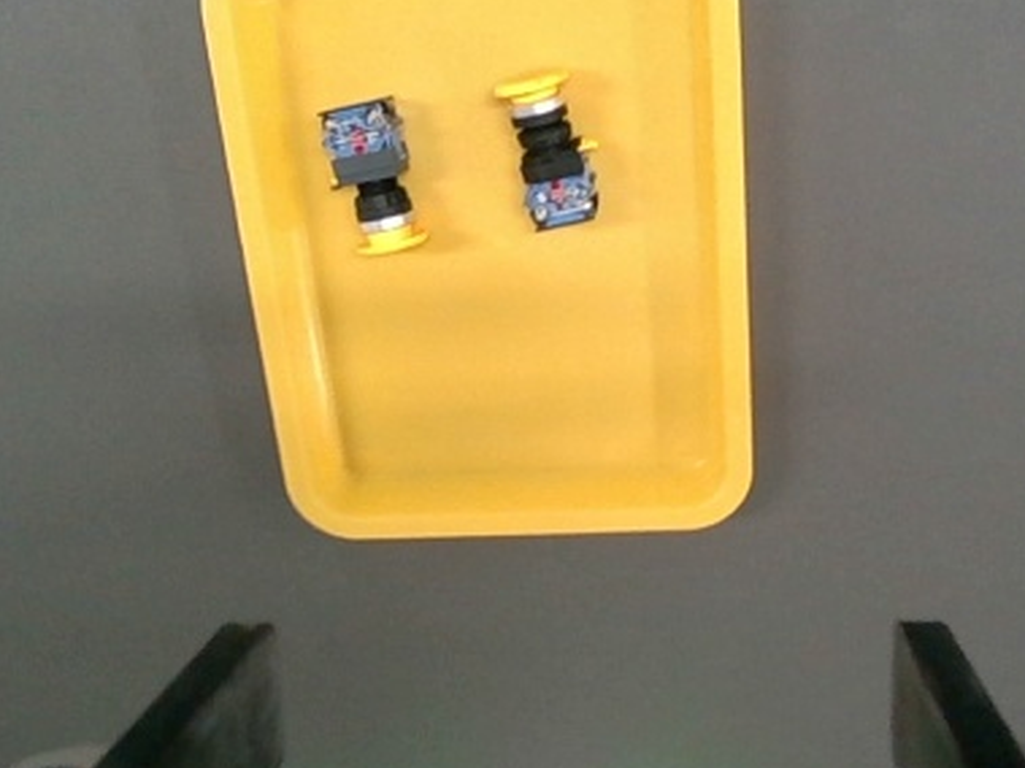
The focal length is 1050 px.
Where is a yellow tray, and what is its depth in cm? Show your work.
Position in the image: (498, 379)
Opposite edges: (243, 241), (742, 215)
Size in the image = √((742 − 243)² + (241 − 215)²) = 500 px
Real size ≈ 26.5 cm
Depth = focal length × real size / size in the image = 1050 × 26.5 / 500 = 55.6 cm
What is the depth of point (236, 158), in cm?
54.1
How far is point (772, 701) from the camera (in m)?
0.665
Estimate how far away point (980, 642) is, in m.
0.645
